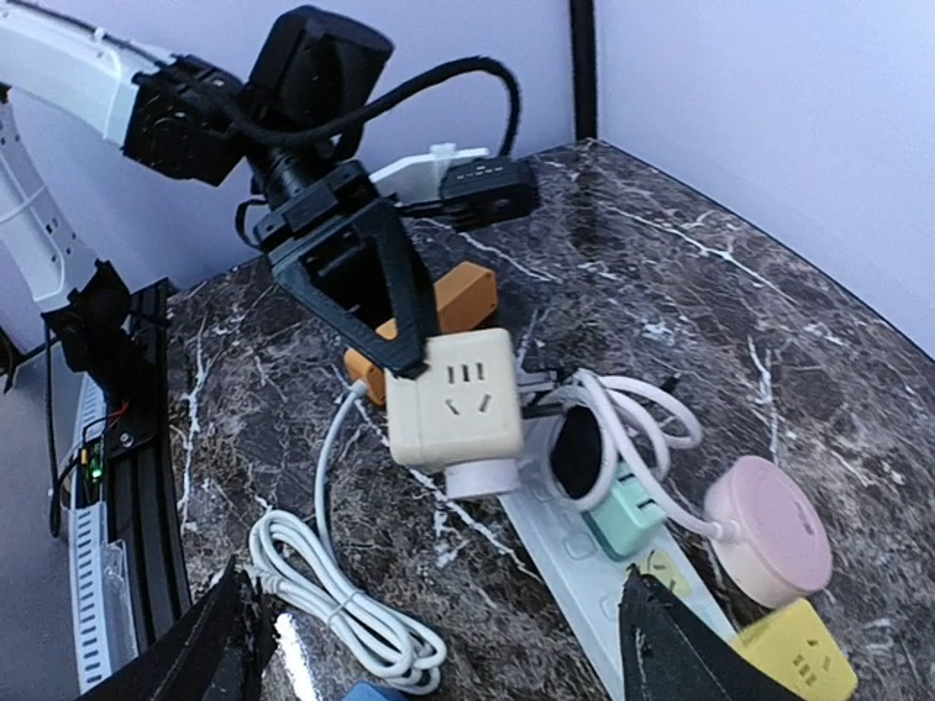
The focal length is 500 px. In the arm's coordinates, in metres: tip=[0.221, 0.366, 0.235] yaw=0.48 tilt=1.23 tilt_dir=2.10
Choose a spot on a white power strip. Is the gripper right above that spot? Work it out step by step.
White power strip: pixel (586, 580)
Going straight down, the gripper lands at: (502, 699)
Gap right in the picture ≈ 0.051 m
Gap up in the picture ≈ 0.058 m
Picture right, in the arm's axes = (cos(yaw), sin(yaw)) = (cos(0.48), sin(0.48)) = (0.887, 0.462)
Picture up, in the arm's axes = (-sin(yaw), cos(yaw)) = (-0.462, 0.887)
Move = gap right × picture right + gap up × picture up = 0.051 × (0.887, 0.462) + 0.058 × (-0.462, 0.887) = (0.018, 0.075) m
New position = tip + move = (0.221, 0.366) + (0.018, 0.075) = (0.239, 0.441) m
Distance to move = √(0.018² + 0.075²) = 0.077 m
Lined up (within 0.02 m)? 0.077 ≥ 0.02, so no
